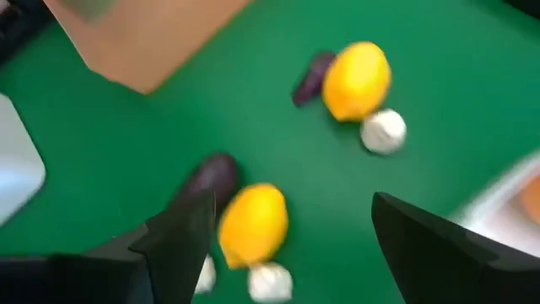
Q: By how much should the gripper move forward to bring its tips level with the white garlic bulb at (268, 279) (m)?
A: 0.061 meters
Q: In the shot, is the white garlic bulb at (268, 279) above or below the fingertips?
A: below
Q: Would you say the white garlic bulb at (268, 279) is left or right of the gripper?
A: left
